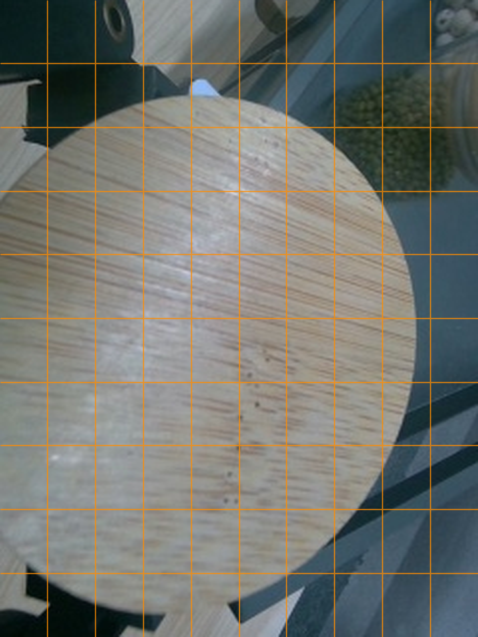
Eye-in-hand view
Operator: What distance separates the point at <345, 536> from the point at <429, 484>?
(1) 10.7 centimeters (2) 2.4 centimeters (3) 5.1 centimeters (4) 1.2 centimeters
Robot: 3
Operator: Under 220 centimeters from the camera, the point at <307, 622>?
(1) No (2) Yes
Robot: 2
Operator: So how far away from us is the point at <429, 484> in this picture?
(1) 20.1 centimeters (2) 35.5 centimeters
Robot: 1
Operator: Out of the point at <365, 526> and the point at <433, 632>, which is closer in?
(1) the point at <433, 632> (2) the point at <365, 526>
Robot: 2
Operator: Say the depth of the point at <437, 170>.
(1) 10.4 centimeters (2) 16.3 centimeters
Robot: 2
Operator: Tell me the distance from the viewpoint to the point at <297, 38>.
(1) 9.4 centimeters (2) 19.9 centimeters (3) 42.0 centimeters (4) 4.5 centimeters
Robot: 2
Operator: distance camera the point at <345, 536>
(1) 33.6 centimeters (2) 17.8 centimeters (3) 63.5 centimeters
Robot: 2
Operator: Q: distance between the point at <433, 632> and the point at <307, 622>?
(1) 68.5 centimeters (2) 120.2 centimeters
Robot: 1
